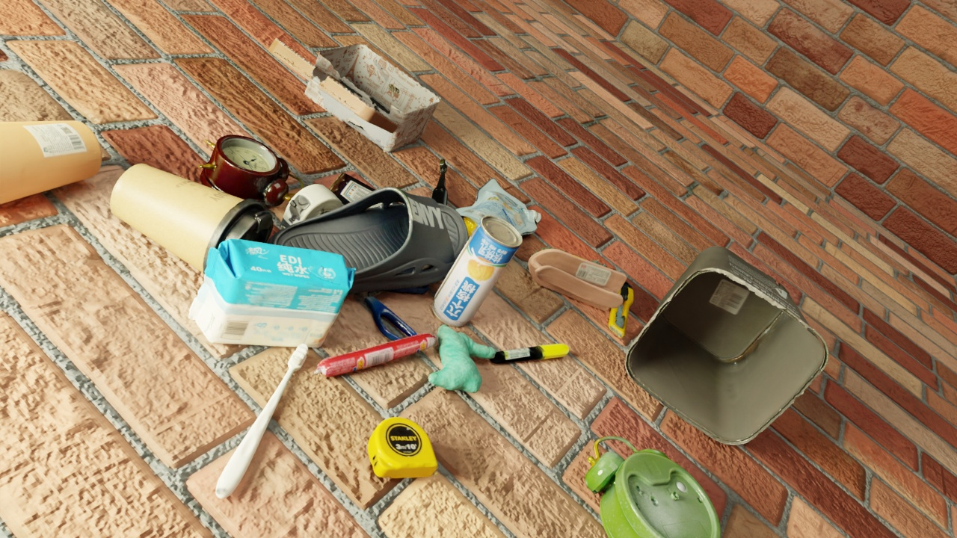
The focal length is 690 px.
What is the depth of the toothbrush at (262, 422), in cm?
59.2
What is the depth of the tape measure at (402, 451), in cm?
62.1
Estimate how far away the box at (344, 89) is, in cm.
104.2
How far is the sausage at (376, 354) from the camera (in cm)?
70.6
